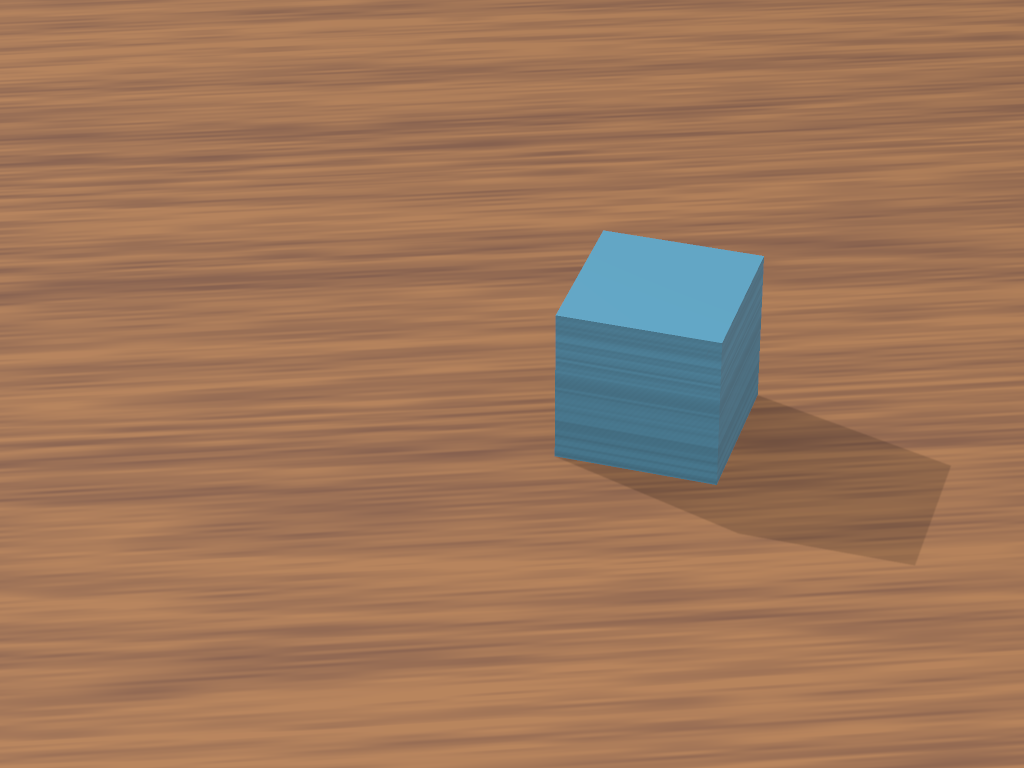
**Question:** Between the surface at (676, 325) and the surface at (717, 462), how far is it?
**Answer:** approximately 3.3 cm

**Question:** Between the cube at (658, 356) and the surface at (658, 266), how far is it?
**Answer:** approximately 2.7 cm

**Question:** Between the surface at (578, 125) and the surface at (753, 283), how far is it?
**Answer:** approximately 14.1 cm

